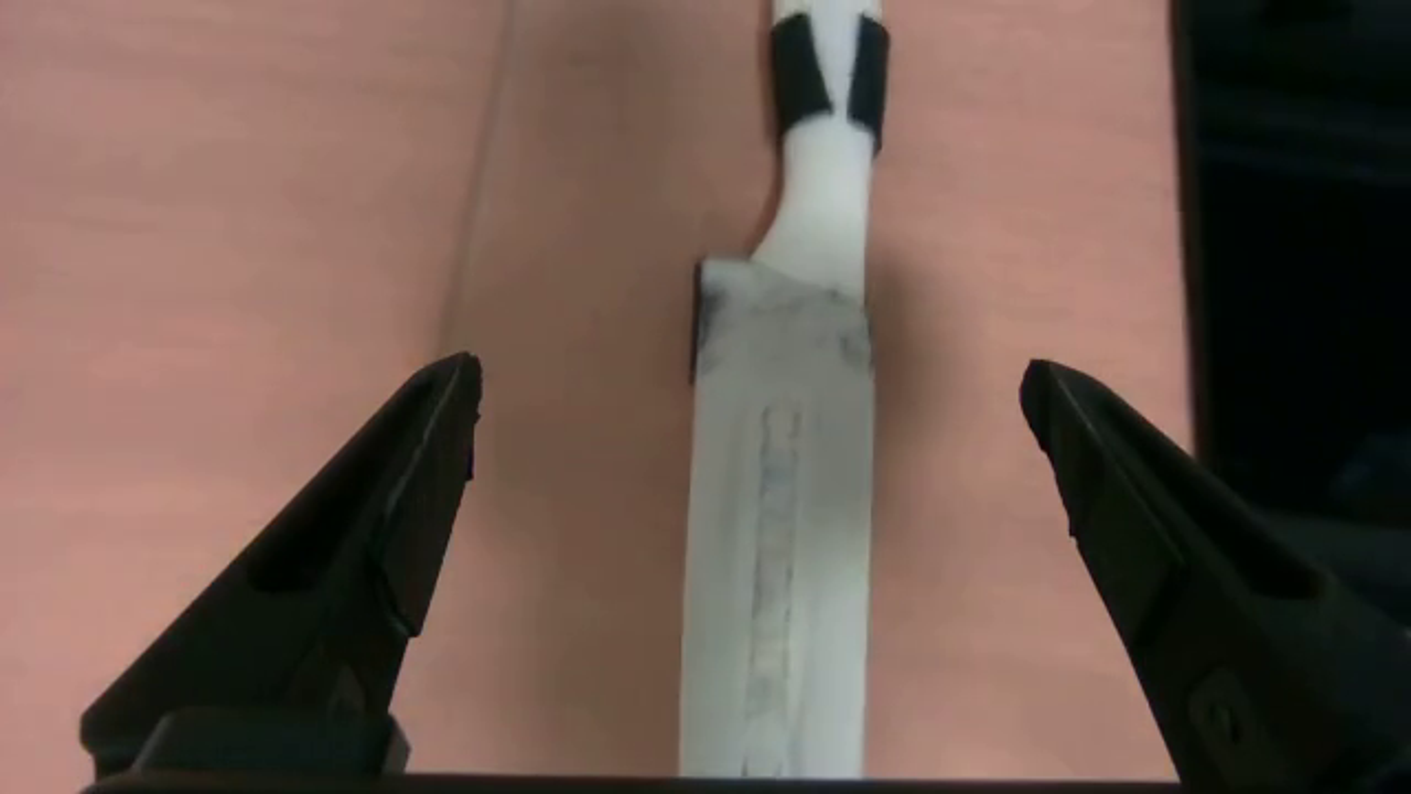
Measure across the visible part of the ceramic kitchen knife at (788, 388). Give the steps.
Real size ≈ 4.3 cm
Opposite edges: (693, 386), (874, 391)
Apparent size = √((874 − 693)² + (391 − 386)²) = 181 px
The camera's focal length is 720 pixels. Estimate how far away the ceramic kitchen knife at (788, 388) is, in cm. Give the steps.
Distance from the camera = focal length × real size / apparent size = 720 × 4.3 / 181 = 17.1 cm
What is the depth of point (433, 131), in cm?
19.4
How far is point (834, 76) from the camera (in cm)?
18.9
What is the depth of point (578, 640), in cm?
16.1
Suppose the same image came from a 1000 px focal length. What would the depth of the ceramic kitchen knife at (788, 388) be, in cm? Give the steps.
Distance from the camera = focal length × real size / apparent size = 1000 × 4.3 / 181 = 23.8 cm
